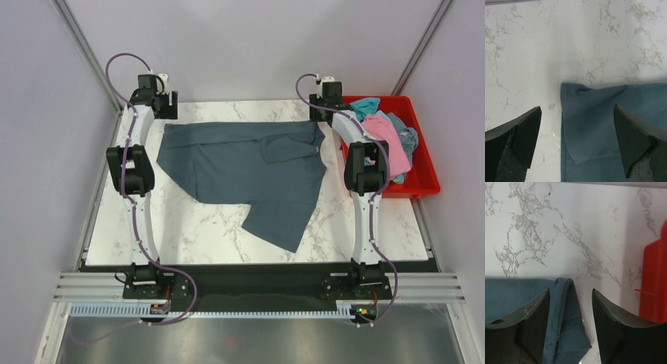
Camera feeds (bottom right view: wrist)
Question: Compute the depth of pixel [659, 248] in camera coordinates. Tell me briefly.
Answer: 12.9 centimeters or so.

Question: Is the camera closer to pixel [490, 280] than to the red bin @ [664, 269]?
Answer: no

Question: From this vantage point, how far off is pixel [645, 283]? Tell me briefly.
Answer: I'd estimate 18.2 centimeters.

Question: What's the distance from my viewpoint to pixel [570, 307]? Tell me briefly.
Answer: Its depth is about 18.5 centimeters.

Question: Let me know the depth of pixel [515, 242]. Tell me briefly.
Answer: It's about 18.9 centimeters away.

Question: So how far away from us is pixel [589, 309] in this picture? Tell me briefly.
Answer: Roughly 19.3 centimeters.

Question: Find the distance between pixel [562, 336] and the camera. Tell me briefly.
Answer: Close to 18.1 centimeters.

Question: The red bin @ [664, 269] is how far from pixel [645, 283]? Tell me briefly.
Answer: ~6.5 centimeters

